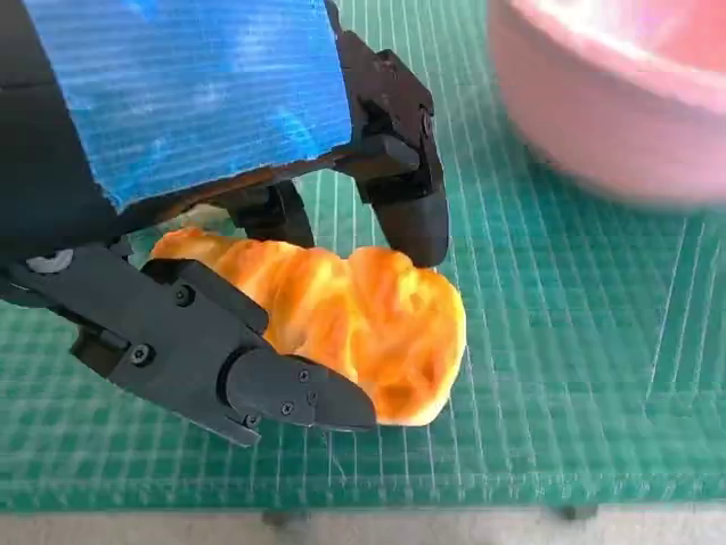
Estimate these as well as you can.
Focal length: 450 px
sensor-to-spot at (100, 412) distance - 17 cm
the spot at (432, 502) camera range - 16 cm
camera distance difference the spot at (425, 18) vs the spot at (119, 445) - 17 cm
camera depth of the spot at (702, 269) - 22 cm
